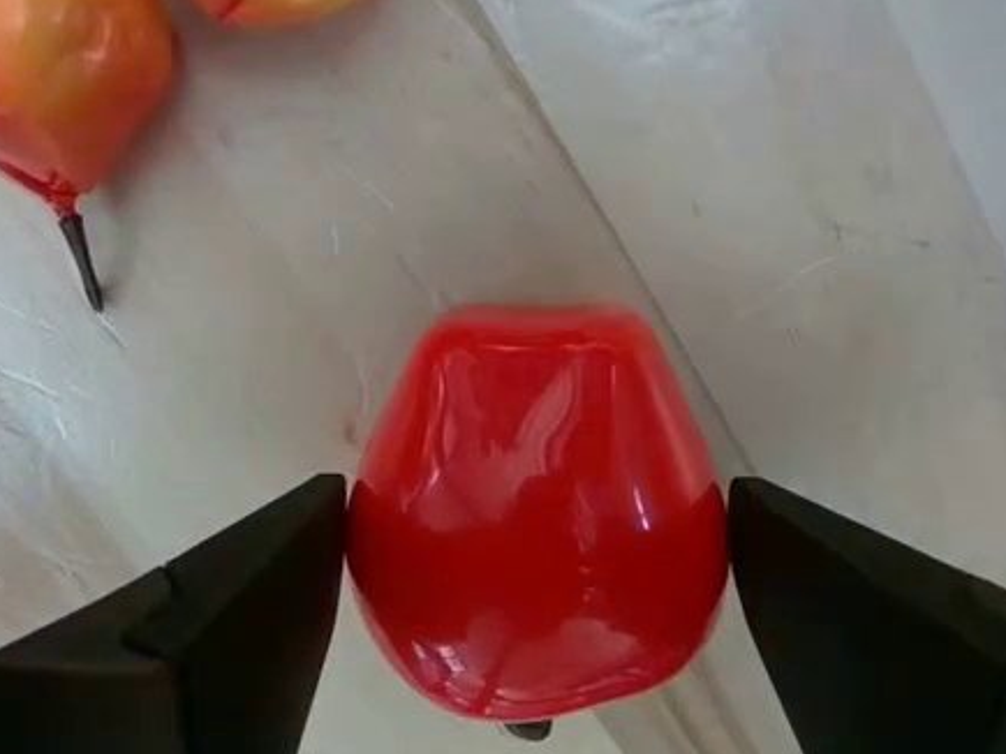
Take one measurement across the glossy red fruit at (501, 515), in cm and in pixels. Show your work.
True size ≈ 5.0 cm
Opposite edges: (348, 559), (708, 456)
Apparent size = √((708 − 348)² + (559 − 456)²) = 374 px
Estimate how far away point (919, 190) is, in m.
0.10
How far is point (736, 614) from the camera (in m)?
0.12
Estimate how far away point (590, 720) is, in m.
0.13
